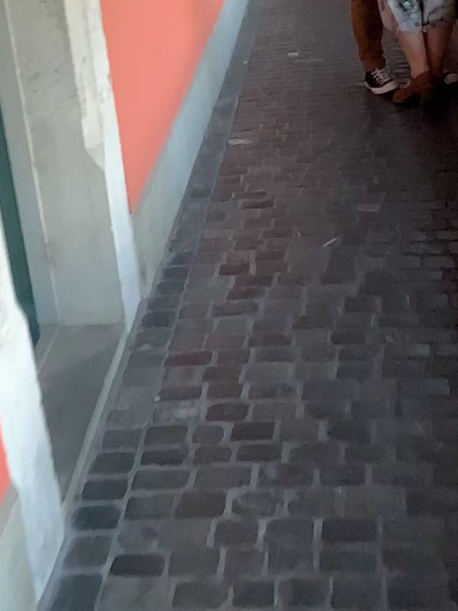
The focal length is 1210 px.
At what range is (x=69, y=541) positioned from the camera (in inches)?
92.9

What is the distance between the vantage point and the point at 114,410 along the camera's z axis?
2792 mm

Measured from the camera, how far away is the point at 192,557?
2.28m

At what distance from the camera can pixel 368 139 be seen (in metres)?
4.45

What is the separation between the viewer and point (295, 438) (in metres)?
2.62

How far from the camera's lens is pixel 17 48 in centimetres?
288

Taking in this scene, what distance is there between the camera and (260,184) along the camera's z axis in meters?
4.13

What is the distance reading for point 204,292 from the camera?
3374mm

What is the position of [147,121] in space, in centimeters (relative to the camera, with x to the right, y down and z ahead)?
(-26, -58, 378)

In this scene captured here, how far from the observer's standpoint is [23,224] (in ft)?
9.93
